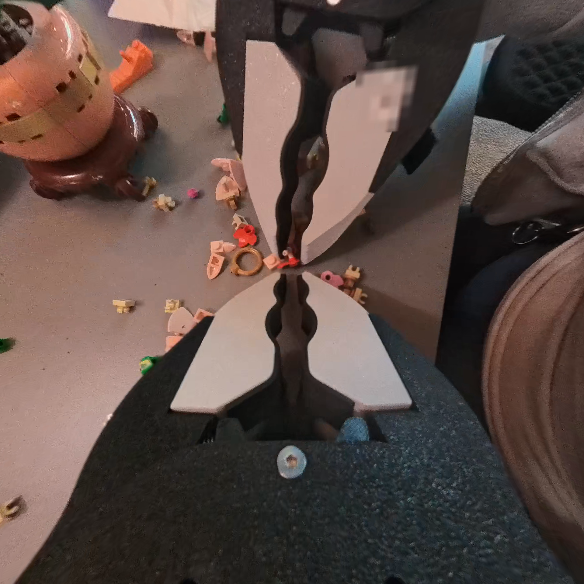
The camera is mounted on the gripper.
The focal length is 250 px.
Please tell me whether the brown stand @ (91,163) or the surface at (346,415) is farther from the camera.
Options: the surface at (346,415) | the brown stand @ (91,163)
the brown stand @ (91,163)
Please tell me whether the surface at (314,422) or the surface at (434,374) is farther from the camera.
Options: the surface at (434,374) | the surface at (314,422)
the surface at (314,422)
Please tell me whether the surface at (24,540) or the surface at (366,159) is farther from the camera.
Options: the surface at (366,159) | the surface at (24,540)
the surface at (24,540)
